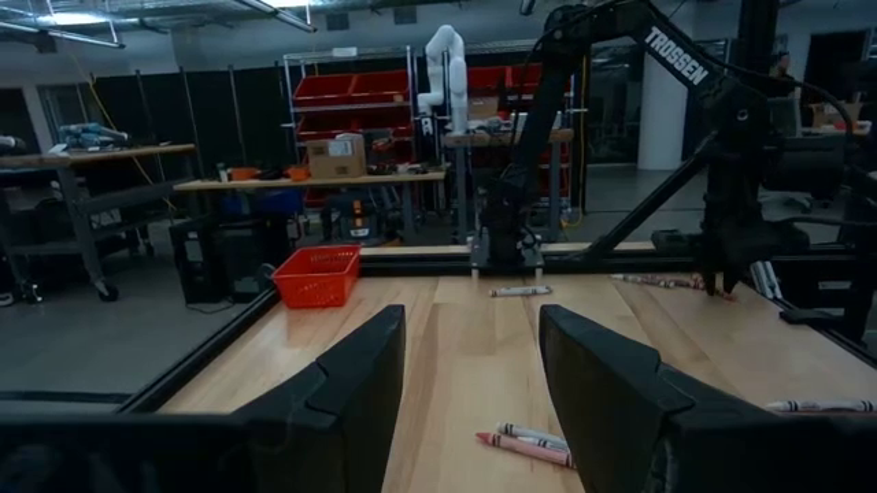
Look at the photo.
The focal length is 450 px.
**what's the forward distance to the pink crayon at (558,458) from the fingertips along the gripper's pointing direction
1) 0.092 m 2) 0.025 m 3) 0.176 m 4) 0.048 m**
3

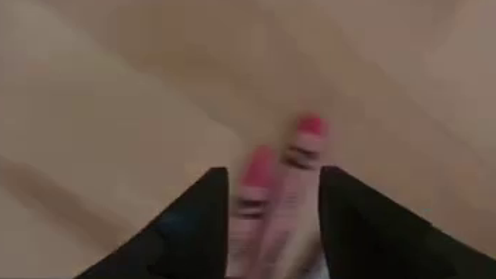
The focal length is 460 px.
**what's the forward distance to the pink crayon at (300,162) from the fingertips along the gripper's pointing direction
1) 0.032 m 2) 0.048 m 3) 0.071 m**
1

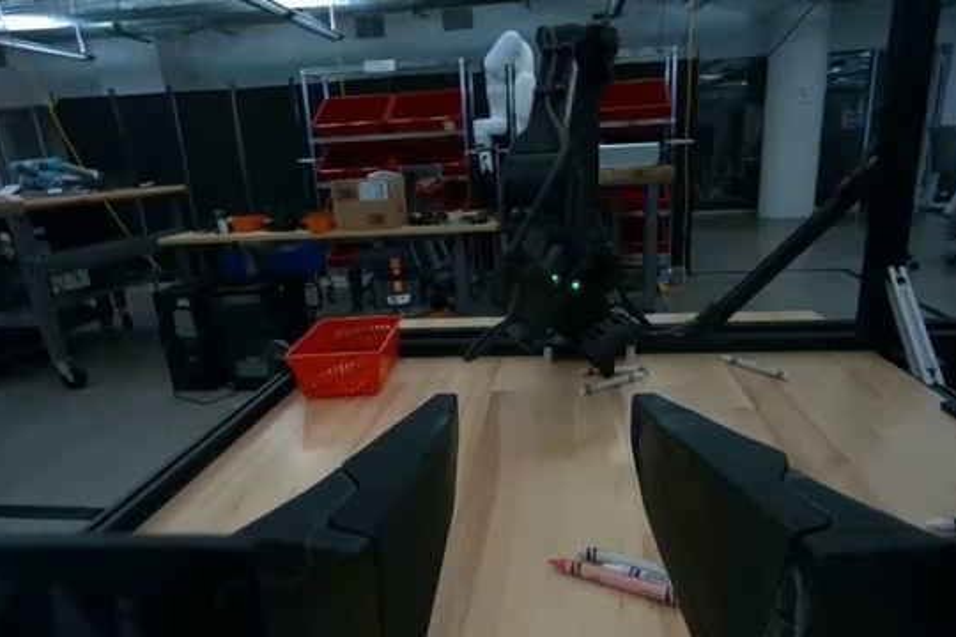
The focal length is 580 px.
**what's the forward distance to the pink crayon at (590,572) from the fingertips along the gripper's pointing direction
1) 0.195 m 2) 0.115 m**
1

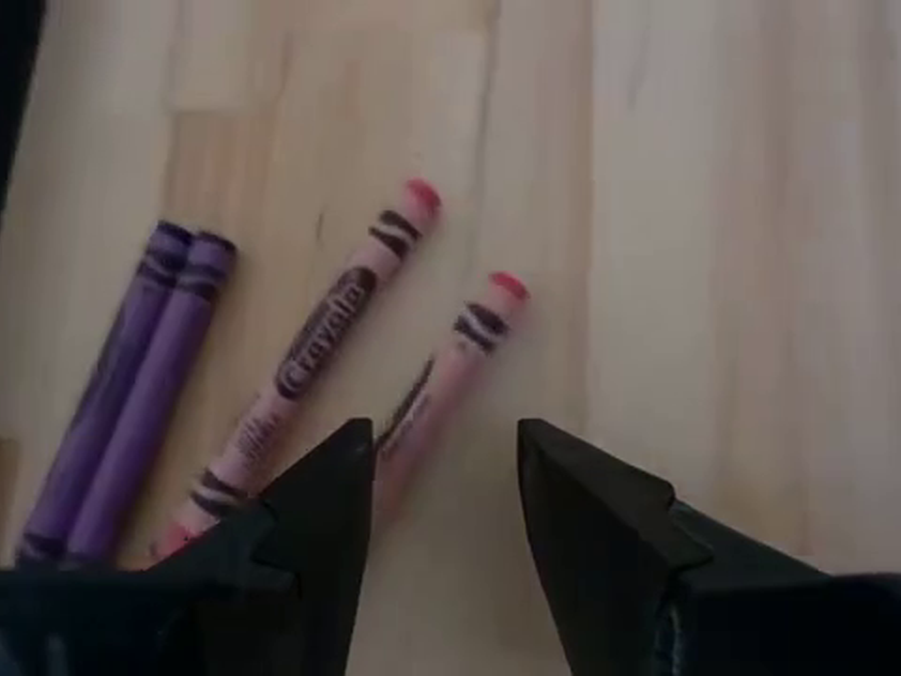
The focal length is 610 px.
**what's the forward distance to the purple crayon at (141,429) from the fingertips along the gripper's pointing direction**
0.007 m.

